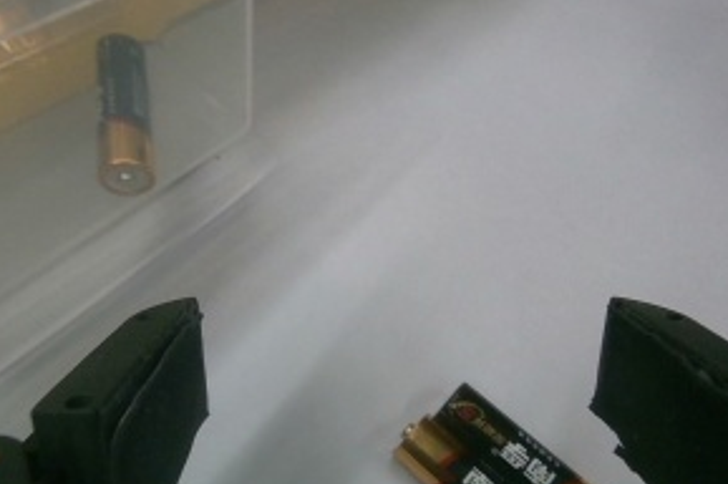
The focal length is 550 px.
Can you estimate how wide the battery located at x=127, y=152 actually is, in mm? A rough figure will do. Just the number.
12

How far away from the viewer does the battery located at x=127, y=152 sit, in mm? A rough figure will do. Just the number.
137

